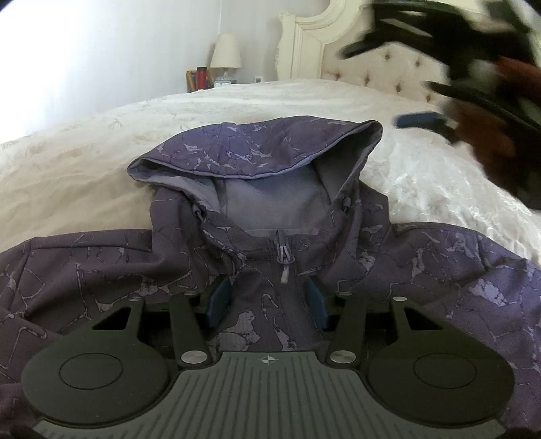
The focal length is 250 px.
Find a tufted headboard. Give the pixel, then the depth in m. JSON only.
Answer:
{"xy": [382, 64], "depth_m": 0.908}

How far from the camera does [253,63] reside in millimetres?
1313

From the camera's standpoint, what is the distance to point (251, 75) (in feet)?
4.438

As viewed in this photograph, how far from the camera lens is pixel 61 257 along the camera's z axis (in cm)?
12.1

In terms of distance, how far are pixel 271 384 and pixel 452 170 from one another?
0.471 metres

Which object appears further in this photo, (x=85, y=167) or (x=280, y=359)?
(x=85, y=167)

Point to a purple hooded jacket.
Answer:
(389,270)

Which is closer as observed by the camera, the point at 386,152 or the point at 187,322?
the point at 187,322

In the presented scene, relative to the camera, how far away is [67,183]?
208 millimetres

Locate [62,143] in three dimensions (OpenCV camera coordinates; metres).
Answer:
(-0.347, -0.138, 0.303)

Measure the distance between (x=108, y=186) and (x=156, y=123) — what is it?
245mm

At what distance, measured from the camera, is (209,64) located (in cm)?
132.7

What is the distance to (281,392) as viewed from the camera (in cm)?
5.0

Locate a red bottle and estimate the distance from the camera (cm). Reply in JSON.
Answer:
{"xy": [202, 76], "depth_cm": 118.6}

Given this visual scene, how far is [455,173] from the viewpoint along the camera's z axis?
0.350 meters

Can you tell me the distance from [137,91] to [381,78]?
1231 mm

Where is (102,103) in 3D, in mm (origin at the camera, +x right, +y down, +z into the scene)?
(-827, -611, 959)

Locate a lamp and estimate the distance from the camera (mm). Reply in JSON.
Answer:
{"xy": [226, 54], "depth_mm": 1221}

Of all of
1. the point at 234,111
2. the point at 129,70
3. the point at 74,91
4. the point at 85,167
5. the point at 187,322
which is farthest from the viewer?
the point at 129,70

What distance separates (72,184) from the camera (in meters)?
0.207

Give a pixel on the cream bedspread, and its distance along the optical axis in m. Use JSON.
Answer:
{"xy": [101, 152], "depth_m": 0.281}

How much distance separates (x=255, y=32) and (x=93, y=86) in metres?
0.971
